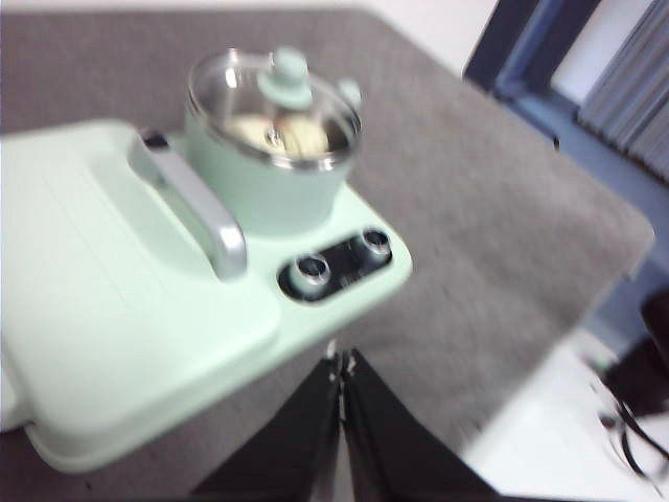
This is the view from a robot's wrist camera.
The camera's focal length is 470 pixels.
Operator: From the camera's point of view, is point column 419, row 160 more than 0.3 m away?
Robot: Yes.
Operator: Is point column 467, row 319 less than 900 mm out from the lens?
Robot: Yes.
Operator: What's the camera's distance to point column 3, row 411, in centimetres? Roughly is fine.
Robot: 26 cm.
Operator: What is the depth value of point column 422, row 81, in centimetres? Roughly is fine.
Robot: 94 cm.
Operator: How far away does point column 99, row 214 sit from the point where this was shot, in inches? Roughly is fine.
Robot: 14 in.
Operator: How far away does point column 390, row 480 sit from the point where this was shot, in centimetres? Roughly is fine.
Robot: 7 cm.
